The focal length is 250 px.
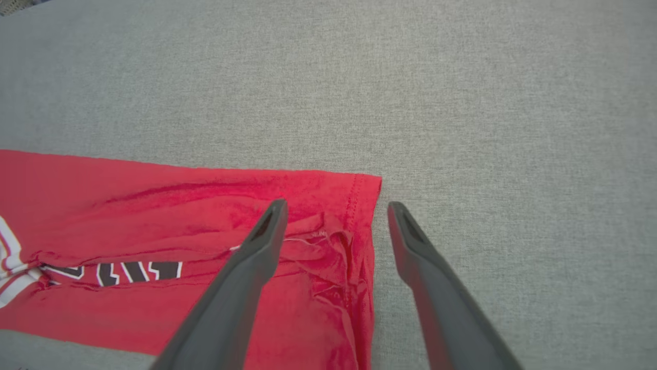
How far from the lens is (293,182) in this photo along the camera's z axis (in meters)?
0.178

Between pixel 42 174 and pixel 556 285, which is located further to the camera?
pixel 42 174

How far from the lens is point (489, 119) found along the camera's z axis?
17.2 centimetres

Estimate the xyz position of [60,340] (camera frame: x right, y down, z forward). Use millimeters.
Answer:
(-202, 120, 178)

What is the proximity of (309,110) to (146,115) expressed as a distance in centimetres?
14.4

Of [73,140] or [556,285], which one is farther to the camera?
[73,140]

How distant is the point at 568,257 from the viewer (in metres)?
0.145

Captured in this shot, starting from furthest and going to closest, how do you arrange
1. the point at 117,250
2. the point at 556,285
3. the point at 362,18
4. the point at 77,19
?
the point at 77,19, the point at 362,18, the point at 117,250, the point at 556,285

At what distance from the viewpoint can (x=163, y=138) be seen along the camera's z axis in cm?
20.4

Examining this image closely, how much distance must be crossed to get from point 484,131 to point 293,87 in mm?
144

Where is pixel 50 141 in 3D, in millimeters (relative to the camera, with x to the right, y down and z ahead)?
(-269, -41, 234)

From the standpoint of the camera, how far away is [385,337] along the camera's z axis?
152 mm

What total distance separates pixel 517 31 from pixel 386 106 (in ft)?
0.398

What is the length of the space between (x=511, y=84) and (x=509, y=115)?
2.6 cm

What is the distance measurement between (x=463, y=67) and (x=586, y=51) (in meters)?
0.095

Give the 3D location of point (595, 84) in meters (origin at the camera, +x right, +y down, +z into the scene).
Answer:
(0.192, -0.070, 0.170)

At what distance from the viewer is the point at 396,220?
0.095 m

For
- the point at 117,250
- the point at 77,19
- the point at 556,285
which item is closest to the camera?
the point at 556,285

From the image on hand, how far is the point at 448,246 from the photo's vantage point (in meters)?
0.156

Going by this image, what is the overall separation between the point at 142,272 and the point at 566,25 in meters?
0.368

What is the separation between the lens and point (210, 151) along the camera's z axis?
0.639ft

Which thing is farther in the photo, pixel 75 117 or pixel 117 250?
pixel 75 117

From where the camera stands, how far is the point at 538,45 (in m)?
0.183
